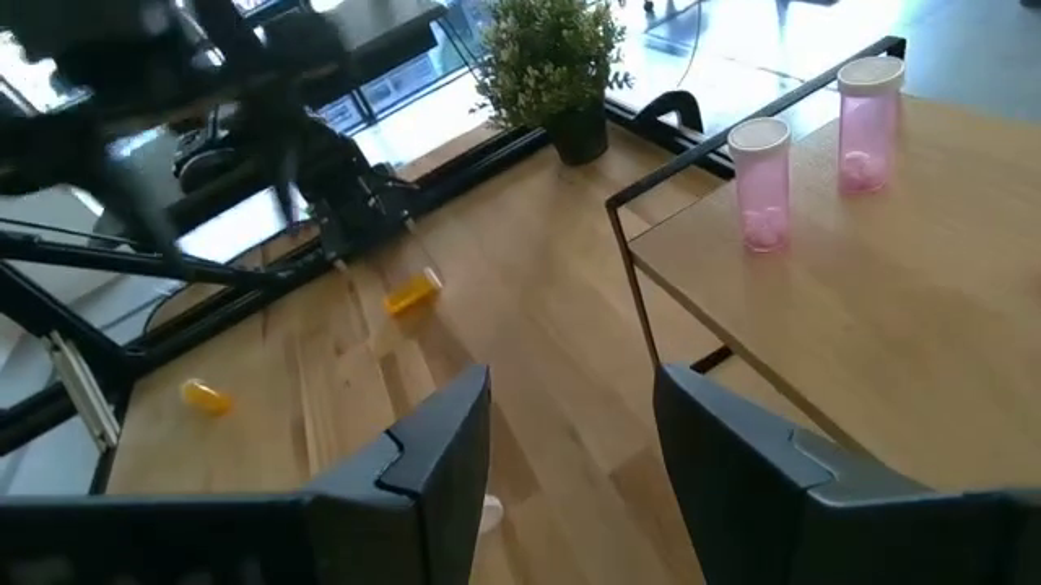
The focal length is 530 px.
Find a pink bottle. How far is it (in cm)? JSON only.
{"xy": [872, 75], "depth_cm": 23.7}
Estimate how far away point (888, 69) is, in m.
0.23
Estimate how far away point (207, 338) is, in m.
0.70
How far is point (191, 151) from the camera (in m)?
1.01
